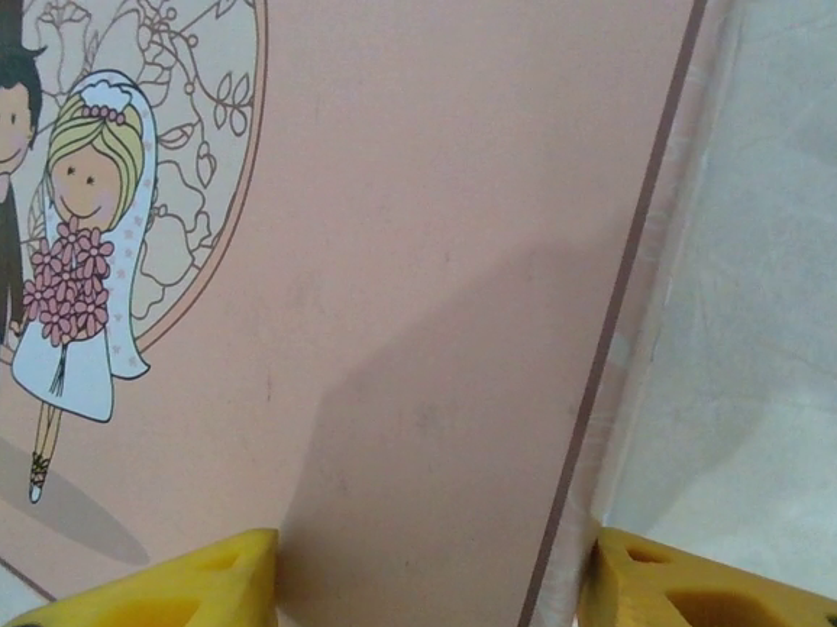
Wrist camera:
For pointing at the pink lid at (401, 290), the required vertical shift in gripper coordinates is up.
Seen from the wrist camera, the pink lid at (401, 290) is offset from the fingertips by 4 millimetres to the left.
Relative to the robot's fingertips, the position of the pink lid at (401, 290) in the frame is higher.
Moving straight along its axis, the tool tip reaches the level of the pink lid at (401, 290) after 8 millimetres.
